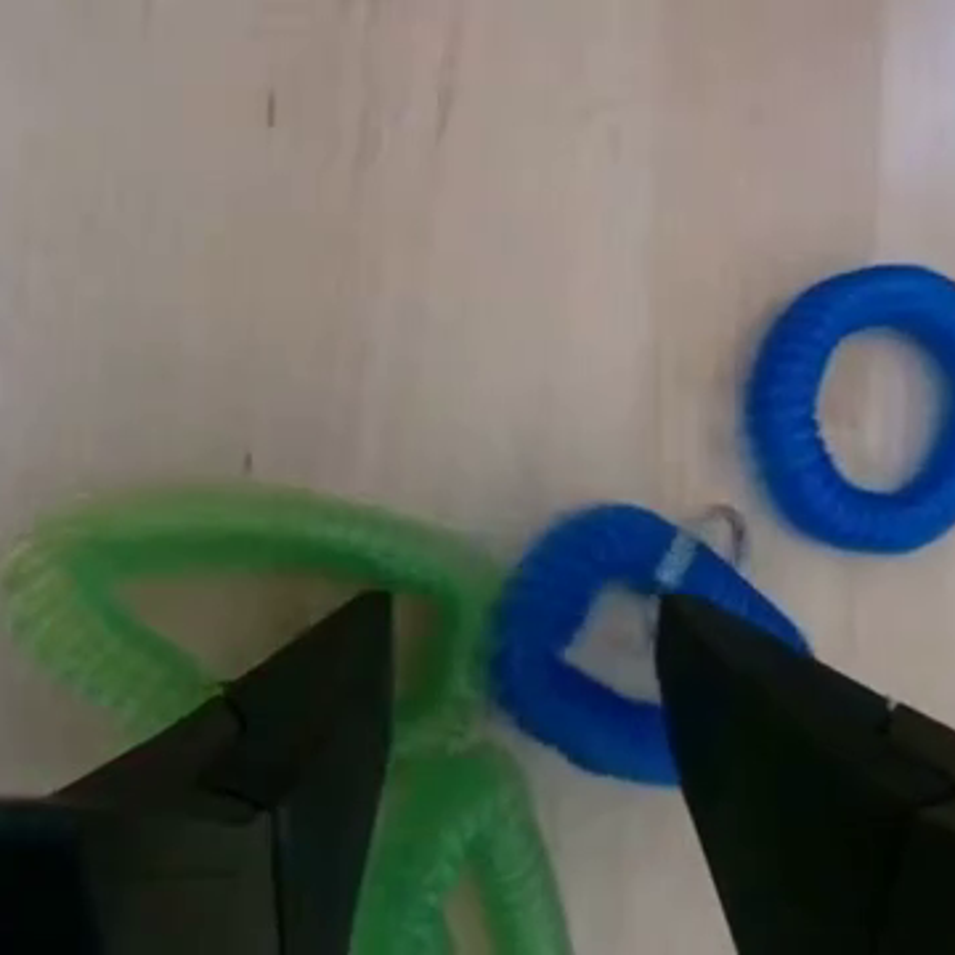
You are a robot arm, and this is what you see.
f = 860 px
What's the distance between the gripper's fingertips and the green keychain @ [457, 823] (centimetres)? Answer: 2.5 centimetres.
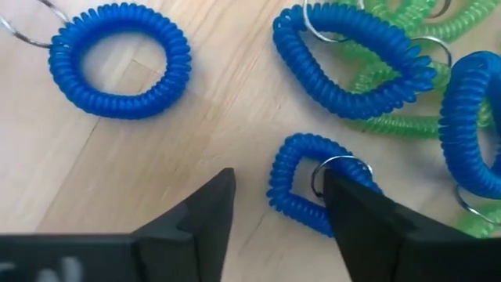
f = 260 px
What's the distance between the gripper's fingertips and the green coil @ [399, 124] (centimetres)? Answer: 5.4 centimetres.
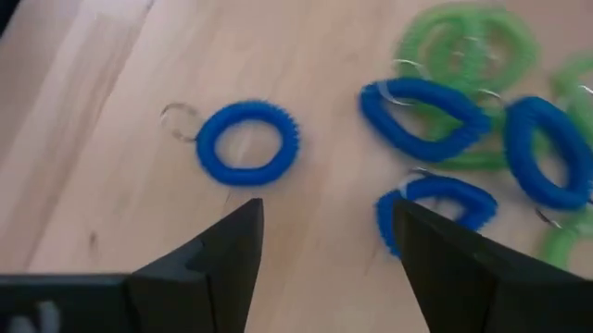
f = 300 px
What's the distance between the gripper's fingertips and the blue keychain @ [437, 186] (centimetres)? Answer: 7.4 centimetres.
